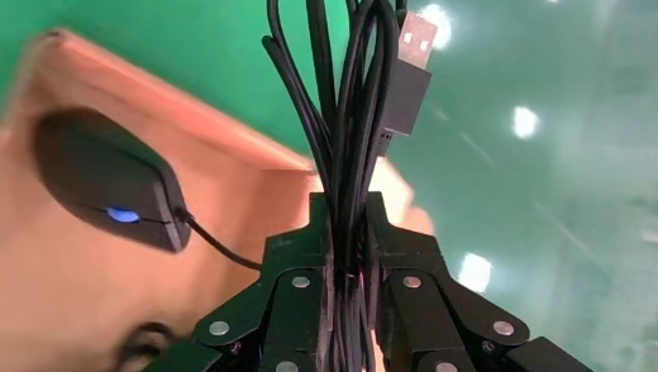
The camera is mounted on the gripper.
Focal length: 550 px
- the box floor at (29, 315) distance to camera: 11.3 inches
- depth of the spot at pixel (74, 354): 12.0 inches
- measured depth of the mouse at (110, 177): 10.6 inches
